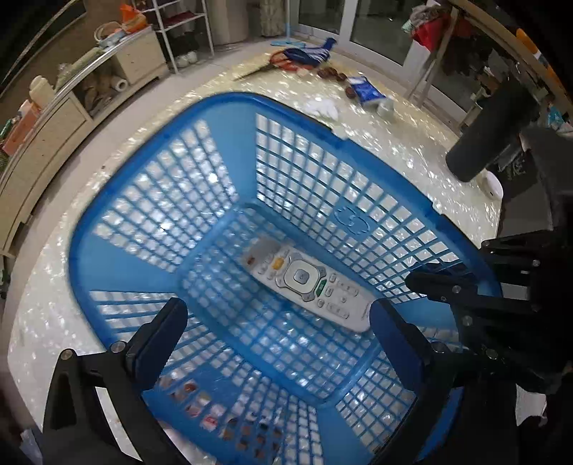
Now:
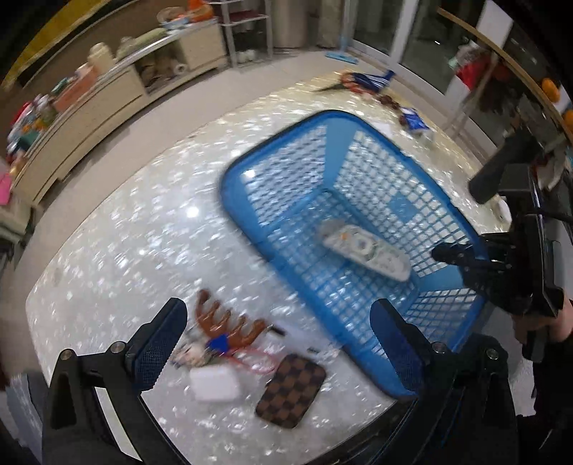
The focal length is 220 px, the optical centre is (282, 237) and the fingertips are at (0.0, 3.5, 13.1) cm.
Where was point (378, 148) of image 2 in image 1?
[296, 137]
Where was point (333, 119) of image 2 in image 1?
[216, 107]
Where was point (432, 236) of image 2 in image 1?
[405, 258]
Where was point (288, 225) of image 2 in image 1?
[202, 263]
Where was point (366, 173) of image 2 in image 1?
[290, 176]
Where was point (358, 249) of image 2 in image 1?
[298, 284]
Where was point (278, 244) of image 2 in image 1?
[194, 291]
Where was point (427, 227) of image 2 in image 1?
[395, 245]
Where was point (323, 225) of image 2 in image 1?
[249, 251]
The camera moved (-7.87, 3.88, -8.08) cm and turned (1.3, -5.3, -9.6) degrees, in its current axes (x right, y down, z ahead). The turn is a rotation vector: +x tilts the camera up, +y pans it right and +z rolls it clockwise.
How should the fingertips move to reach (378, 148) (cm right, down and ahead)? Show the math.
Same point in image 1: (296, 137)
Lens distortion: too large to triangulate
Estimated depth ≈ 22.5 cm
Right of the camera ≈ 11.2 cm
Down from the camera ≈ -10.4 cm
From the fingertips = (right, down, depth) - fingertips = (11.2, -10.4, 22.5) - (0.0, 3.5, 13.1) = (11.2, -13.9, 9.4) cm
Would closing now pinch that exact spot? no
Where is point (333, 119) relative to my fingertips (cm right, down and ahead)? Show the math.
Same point in image 1: (216, 107)
Lens distortion: too large to triangulate
Estimated depth ≈ 22.0 cm
Right of the camera ≈ 5.8 cm
Down from the camera ≈ -13.5 cm
From the fingertips = (right, down, depth) - fingertips = (5.8, -13.5, 22.0) - (0.0, 3.5, 13.1) = (5.8, -17.0, 8.9) cm
Would closing now pinch that exact spot? no
